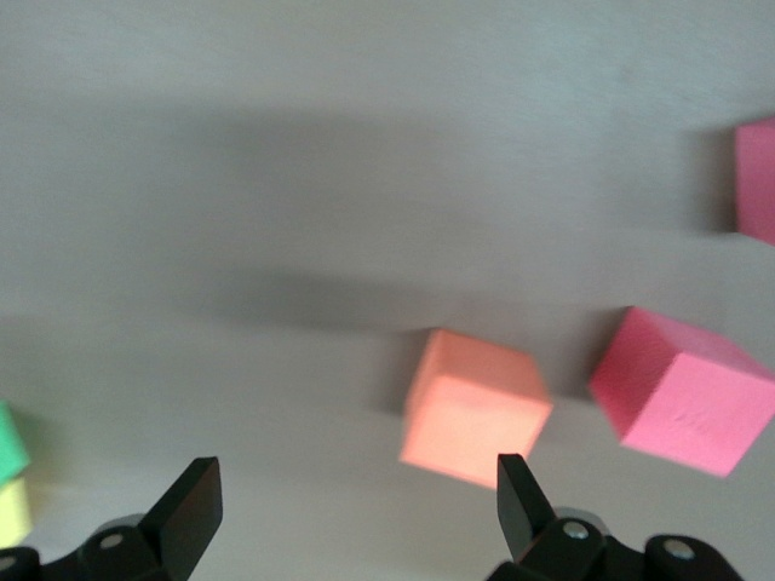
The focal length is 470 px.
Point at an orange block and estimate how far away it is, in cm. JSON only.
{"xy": [477, 402], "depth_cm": 25.1}
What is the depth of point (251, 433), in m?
0.34
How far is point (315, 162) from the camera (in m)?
0.27
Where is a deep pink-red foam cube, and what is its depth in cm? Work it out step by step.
Position in the image: (755, 138)
Endpoints: (755, 122), (755, 237)
Apparent size = 237 - 122 = 115 px
True size ≈ 5.9 cm
Depth = focal length * true size / apparent size = 470 * 5.9 / 115 = 24.1 cm
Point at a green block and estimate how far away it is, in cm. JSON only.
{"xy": [12, 441], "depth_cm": 35.8}
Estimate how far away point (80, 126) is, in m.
0.27
